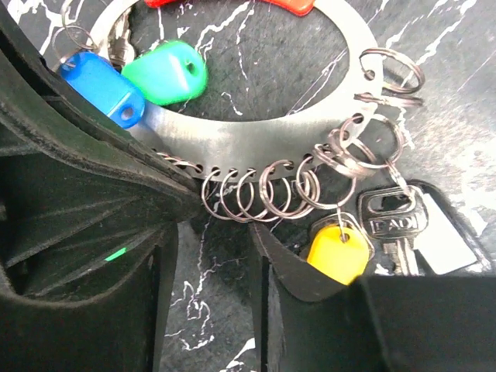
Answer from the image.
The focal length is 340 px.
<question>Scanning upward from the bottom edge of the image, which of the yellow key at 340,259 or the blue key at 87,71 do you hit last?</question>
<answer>The blue key</answer>
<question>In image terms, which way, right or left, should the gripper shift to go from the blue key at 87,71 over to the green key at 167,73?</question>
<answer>Right</answer>
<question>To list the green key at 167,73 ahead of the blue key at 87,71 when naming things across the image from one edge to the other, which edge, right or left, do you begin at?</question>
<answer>Right</answer>
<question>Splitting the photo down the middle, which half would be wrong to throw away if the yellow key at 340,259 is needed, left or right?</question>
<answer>Right</answer>
